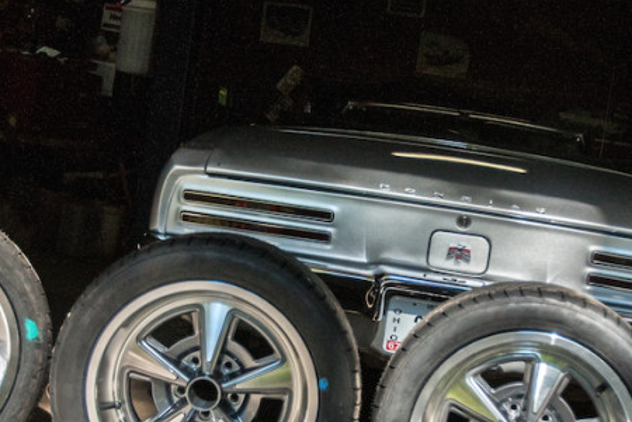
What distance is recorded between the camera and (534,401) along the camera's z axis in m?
2.55

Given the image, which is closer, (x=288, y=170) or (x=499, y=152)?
(x=288, y=170)

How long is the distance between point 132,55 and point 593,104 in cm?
500

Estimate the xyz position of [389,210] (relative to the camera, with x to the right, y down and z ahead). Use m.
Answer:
(0.27, 0.00, 3.05)

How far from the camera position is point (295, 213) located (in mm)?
3130

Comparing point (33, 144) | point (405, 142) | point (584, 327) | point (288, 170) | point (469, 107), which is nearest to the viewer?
point (584, 327)

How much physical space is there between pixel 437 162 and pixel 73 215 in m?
5.38

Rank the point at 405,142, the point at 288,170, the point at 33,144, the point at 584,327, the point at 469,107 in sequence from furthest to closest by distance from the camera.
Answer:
the point at 33,144, the point at 469,107, the point at 405,142, the point at 288,170, the point at 584,327

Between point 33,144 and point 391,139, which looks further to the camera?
point 33,144

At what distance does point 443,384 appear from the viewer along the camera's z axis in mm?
2558

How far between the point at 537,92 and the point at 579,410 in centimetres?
571

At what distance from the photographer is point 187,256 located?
265 centimetres

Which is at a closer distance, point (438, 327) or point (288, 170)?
point (438, 327)

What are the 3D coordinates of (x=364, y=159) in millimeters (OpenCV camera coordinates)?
(189, -193, 3230)

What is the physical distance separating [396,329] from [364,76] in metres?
6.64

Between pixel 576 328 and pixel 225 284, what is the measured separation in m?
1.09

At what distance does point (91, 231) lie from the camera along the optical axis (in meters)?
8.07

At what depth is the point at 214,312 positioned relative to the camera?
2.69 m

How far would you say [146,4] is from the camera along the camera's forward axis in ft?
21.7

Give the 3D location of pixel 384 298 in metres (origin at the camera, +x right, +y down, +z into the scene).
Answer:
(0.25, 0.32, 3.01)

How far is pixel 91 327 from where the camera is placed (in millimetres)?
2648

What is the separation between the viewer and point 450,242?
3014 mm

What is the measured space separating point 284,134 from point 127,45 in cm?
329
